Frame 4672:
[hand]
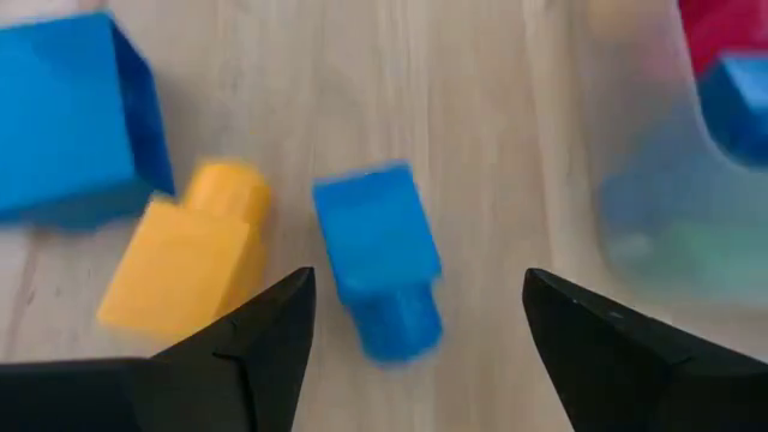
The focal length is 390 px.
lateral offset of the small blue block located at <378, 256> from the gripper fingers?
left 1.3 centimetres
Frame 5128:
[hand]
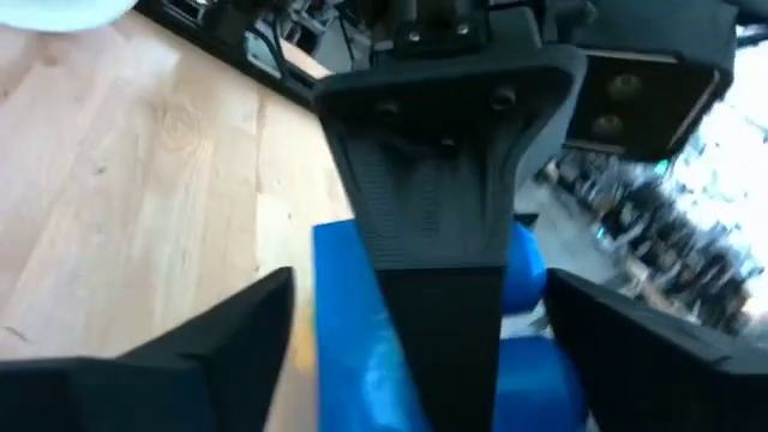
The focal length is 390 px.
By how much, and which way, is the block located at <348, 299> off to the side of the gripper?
left 2.1 centimetres
